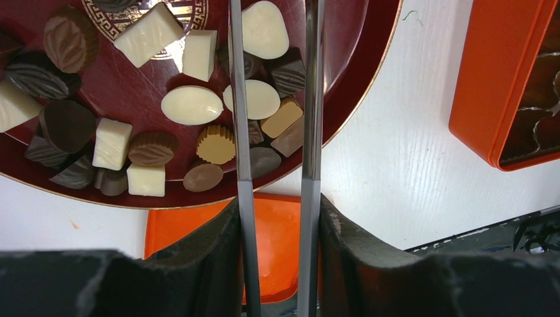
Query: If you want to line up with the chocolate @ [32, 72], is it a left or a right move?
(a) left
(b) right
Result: a
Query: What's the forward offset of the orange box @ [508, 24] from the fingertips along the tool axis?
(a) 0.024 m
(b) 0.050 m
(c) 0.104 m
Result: c
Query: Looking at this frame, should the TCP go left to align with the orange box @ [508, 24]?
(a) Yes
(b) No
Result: b
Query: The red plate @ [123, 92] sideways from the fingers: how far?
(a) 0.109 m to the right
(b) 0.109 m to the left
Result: b
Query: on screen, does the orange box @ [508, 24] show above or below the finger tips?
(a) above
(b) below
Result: a
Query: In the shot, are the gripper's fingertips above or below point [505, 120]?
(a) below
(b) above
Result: a
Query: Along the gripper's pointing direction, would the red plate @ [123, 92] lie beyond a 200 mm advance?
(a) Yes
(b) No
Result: b
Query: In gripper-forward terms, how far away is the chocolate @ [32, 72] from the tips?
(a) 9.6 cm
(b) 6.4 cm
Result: b
